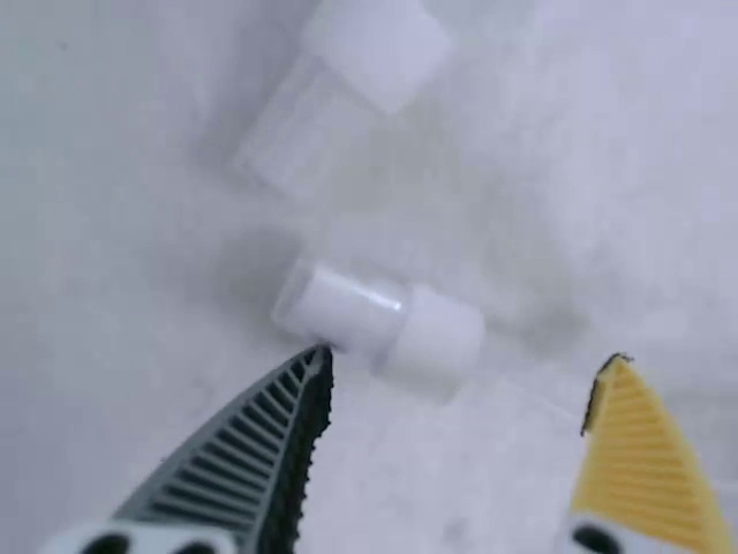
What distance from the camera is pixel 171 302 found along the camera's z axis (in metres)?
0.124

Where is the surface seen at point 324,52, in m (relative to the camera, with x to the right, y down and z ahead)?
(-0.010, -0.046, 0.107)

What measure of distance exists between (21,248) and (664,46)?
5.82 inches

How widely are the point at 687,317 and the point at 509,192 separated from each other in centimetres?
5.7

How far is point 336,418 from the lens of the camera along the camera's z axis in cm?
13.5

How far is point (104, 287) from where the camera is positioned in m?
0.122

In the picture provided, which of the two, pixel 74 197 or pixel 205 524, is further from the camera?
pixel 74 197

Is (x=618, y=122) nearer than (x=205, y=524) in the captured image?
No

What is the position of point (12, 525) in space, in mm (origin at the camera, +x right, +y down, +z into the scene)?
(-98, 67, 140)

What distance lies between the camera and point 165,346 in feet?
0.417

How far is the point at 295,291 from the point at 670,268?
0.090m

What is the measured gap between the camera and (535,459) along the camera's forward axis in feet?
0.462

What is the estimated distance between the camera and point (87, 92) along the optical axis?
109 mm

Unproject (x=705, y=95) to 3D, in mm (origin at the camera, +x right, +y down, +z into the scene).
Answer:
(73, -40, 114)

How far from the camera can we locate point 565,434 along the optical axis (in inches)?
5.46

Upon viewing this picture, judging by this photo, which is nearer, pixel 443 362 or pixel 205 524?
pixel 205 524

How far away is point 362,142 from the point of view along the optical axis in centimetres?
11.3

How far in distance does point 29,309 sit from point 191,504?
0.073 m

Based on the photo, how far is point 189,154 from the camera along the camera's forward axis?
11.4 cm

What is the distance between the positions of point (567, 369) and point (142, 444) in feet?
0.364

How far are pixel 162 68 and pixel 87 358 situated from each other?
0.071 metres
